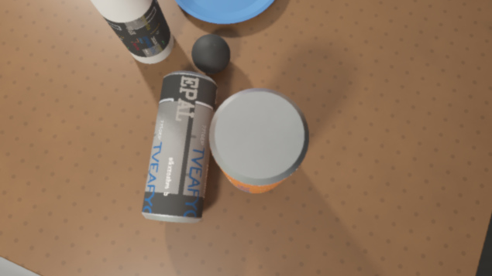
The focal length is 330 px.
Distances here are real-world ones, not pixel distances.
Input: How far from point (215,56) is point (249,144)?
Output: 13.8 cm.
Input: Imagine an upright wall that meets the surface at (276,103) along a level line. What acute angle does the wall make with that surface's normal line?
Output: 0°.
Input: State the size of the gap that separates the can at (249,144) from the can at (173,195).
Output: 1.0 cm.
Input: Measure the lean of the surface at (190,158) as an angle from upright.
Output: 59°.
